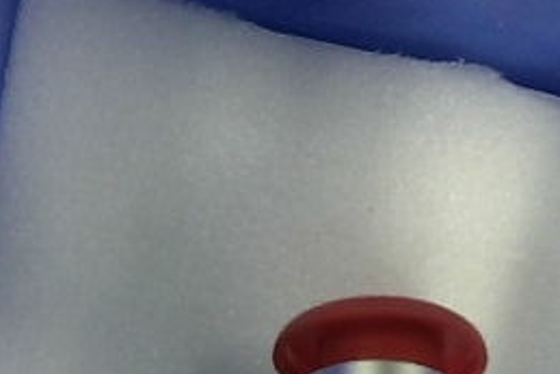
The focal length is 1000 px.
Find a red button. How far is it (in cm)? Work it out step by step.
Position in the image: (372, 325)
Opposite edges: (277, 339), (483, 342)
Apparent span = √((483 − 277)² + (342 − 339)²) = 206 px
Physical span ≈ 3.7 cm
Distance from the camera = focal length × physical span / apparent span = 1000 × 3.7 / 206 = 18.0 cm
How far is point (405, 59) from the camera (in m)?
0.190
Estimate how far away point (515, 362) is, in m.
0.202
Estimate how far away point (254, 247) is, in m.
0.194
